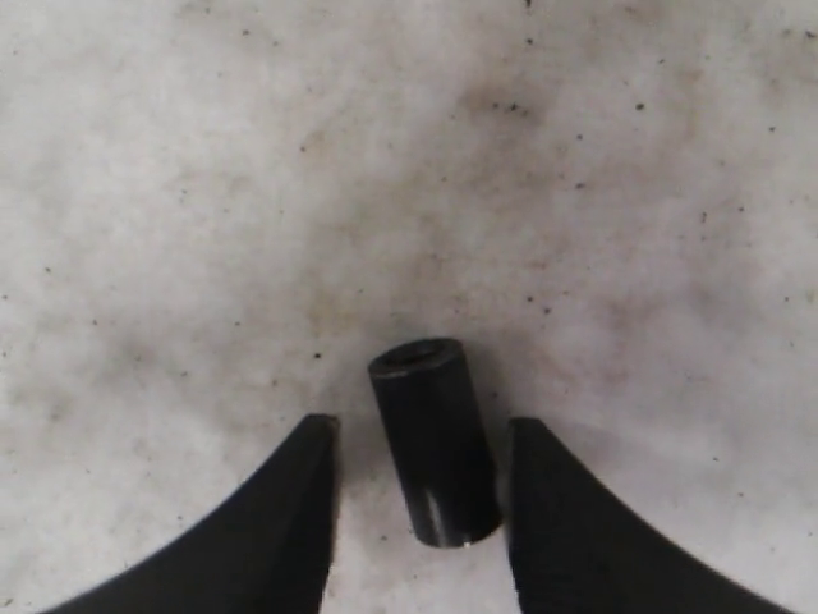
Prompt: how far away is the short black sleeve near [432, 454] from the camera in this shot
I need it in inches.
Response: 4.4 in

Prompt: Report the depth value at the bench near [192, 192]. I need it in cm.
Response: 11.8 cm

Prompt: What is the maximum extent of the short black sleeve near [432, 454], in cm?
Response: 3.6 cm

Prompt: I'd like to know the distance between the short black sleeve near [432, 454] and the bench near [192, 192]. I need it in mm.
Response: 65 mm

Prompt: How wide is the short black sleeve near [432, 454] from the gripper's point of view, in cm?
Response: 1.8 cm

